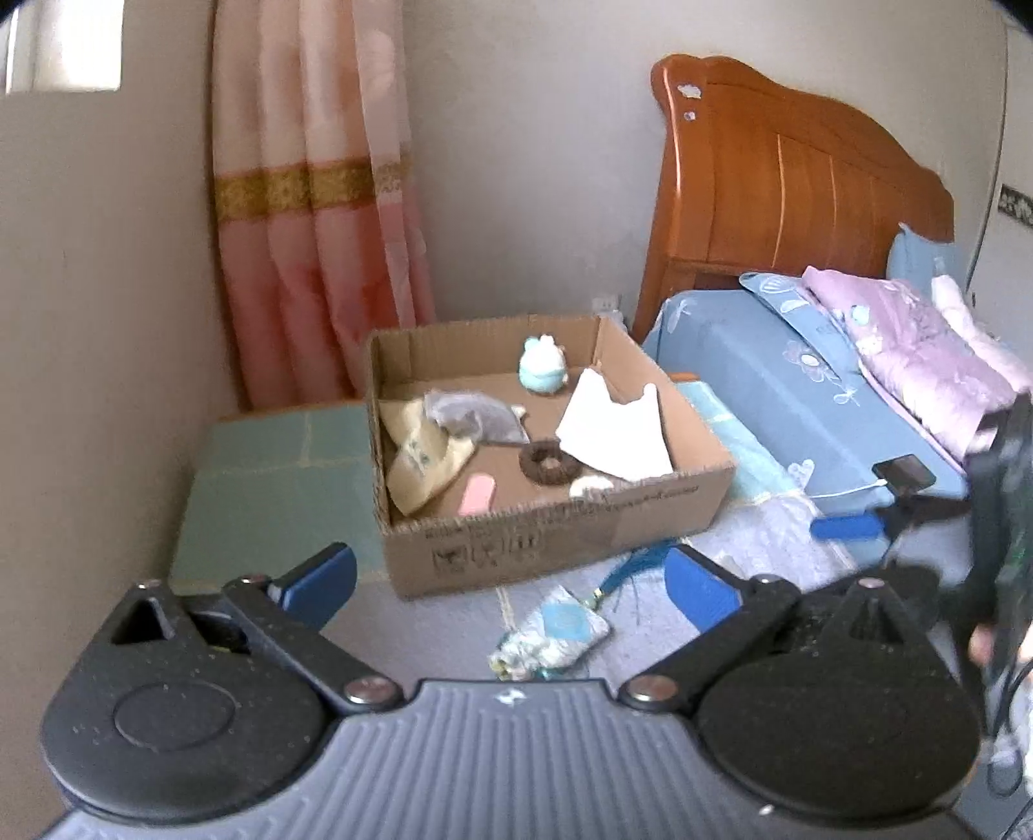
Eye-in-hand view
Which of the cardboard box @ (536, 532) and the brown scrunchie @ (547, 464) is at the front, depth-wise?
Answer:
cardboard box
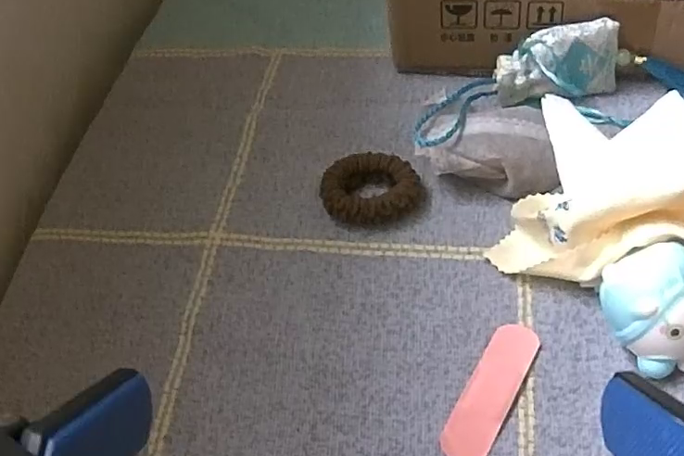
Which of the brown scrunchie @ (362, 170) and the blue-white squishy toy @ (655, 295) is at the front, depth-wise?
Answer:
blue-white squishy toy
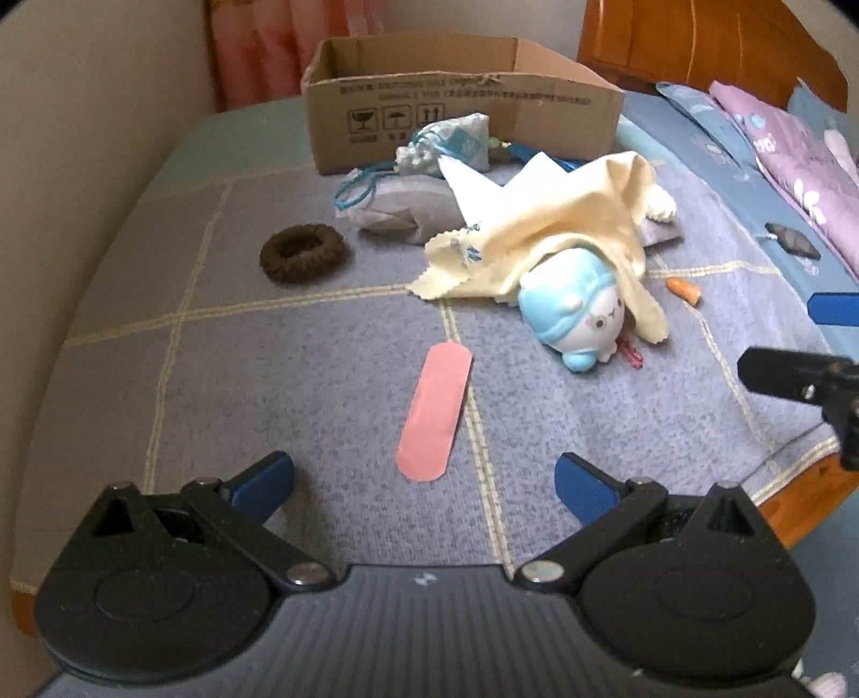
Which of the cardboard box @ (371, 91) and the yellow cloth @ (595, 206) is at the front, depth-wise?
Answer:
yellow cloth
